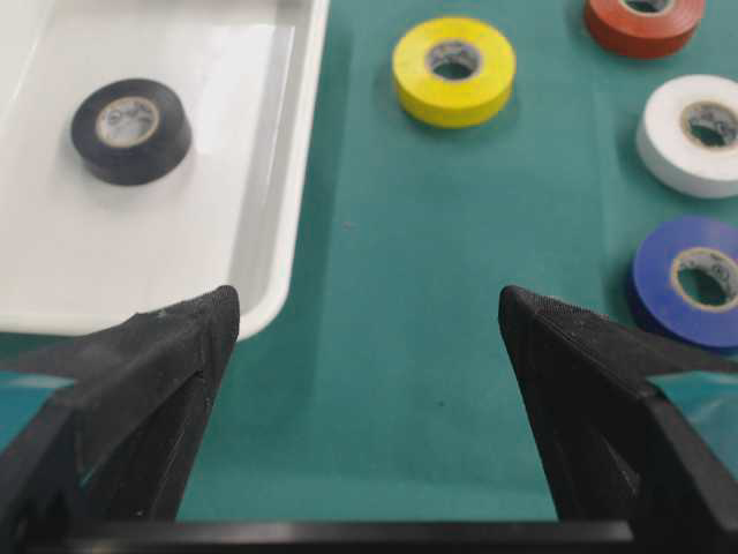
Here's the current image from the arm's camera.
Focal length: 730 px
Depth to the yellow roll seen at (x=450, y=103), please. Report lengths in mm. The camera is 438 millimetres from the yellow roll seen at (x=450, y=103).
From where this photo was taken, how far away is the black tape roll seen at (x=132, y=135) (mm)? About 449 millimetres from the camera.
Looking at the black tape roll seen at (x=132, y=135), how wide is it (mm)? The black tape roll seen at (x=132, y=135): about 64 millimetres.
